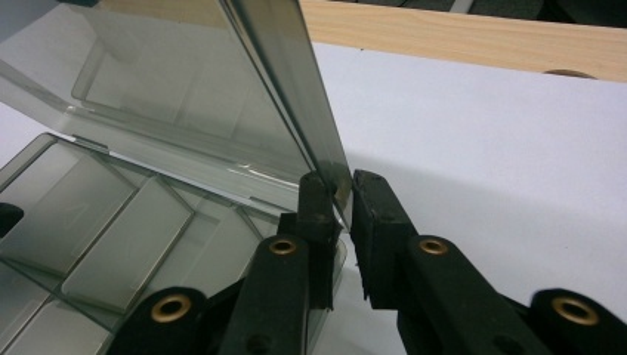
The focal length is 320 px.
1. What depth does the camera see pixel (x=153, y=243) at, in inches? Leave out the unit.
6.6
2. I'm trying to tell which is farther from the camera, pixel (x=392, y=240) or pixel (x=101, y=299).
pixel (x=101, y=299)
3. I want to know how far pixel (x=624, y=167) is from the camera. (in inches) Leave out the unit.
6.4
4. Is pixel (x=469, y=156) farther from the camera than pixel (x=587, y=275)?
yes
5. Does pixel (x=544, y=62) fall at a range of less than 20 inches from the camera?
yes
